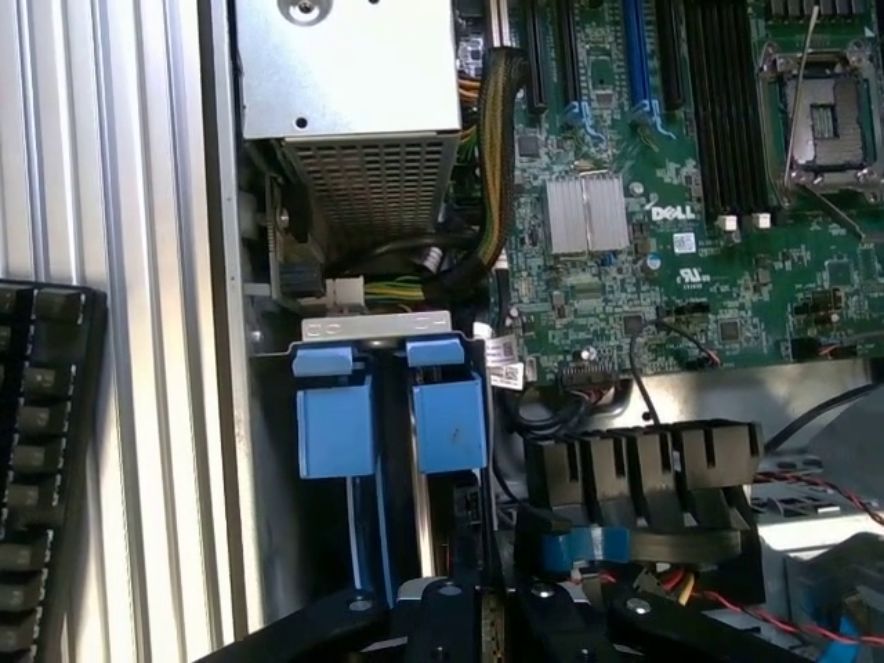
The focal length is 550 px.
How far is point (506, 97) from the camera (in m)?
0.223
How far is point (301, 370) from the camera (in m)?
0.154
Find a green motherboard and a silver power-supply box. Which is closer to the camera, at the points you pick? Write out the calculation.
Green motherboard: pixel (781, 286), depth ≈ 31.4 cm
Silver power-supply box: pixel (351, 79), depth ≈ 15.4 cm
Compare the depths: 15.4 < 31.4
Closer to the camera: silver power-supply box
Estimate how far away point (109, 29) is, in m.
0.313
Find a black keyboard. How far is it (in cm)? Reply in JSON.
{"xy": [53, 325], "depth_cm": 27.6}
